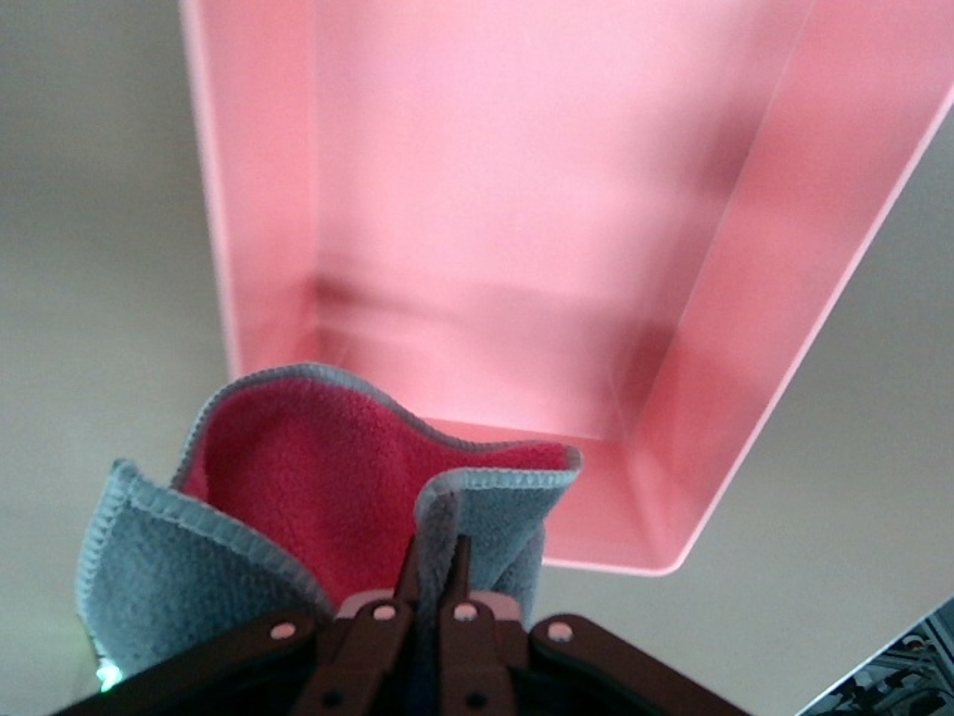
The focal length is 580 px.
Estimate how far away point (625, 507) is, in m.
0.366
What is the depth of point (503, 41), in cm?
26.3
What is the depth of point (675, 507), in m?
0.328
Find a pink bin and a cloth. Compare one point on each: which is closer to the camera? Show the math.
Pink bin: at (574, 223), depth ≈ 31.4 cm
Cloth: at (306, 484), depth ≈ 18.8 cm
Comparison: 18.8 < 31.4
Closer to the camera: cloth
